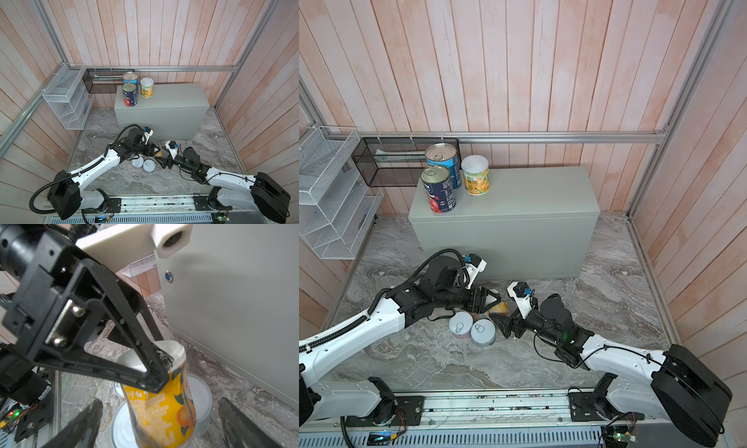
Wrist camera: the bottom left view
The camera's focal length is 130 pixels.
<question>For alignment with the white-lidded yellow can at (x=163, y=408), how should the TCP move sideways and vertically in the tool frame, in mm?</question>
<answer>5 mm to the right and 0 mm down</answer>
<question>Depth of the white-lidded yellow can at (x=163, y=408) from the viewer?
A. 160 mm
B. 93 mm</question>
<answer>B</answer>
